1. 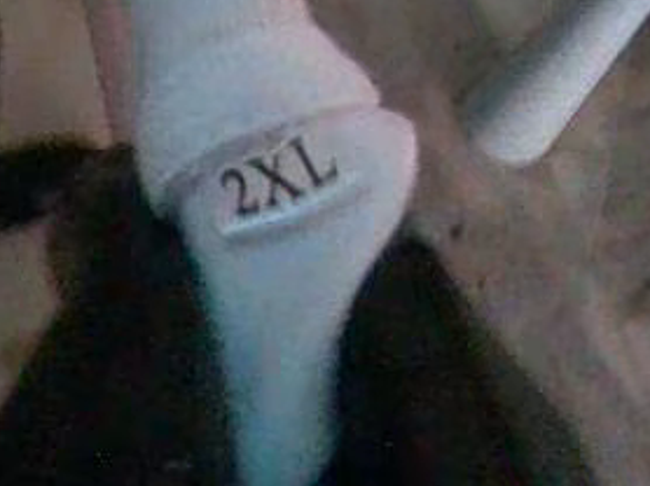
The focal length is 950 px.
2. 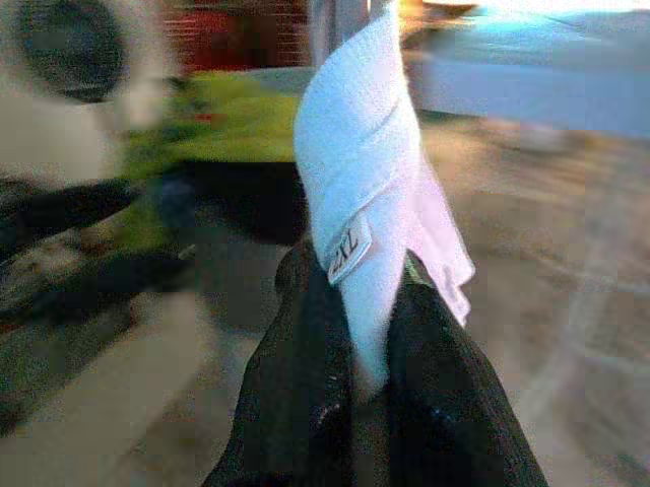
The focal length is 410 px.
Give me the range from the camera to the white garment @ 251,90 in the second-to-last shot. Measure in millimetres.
around 74 millimetres
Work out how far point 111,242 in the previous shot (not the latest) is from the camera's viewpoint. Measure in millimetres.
around 73 millimetres
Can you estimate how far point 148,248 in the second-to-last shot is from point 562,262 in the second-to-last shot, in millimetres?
around 815 millimetres
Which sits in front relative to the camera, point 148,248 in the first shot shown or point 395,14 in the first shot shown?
point 148,248 in the first shot shown
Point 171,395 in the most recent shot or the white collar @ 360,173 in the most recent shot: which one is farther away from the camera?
point 171,395 in the most recent shot
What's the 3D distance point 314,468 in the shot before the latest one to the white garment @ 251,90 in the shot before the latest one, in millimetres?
around 29 millimetres
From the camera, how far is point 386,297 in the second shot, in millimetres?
around 66 millimetres
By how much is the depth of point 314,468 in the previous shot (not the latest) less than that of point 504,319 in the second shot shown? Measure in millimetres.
908 millimetres
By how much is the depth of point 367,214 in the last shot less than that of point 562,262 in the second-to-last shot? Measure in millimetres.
792 millimetres
